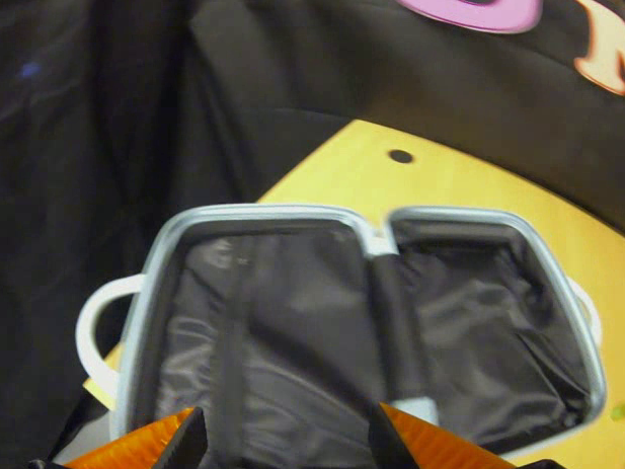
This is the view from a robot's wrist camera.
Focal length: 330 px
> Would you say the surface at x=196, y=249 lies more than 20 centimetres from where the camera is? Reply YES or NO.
YES
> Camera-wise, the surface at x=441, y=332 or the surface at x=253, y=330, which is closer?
the surface at x=253, y=330
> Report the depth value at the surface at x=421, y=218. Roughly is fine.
38 centimetres
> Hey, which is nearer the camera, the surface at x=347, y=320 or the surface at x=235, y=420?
the surface at x=235, y=420
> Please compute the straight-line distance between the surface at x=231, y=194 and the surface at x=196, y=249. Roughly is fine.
65 centimetres
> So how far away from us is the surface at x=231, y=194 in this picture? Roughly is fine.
96 centimetres
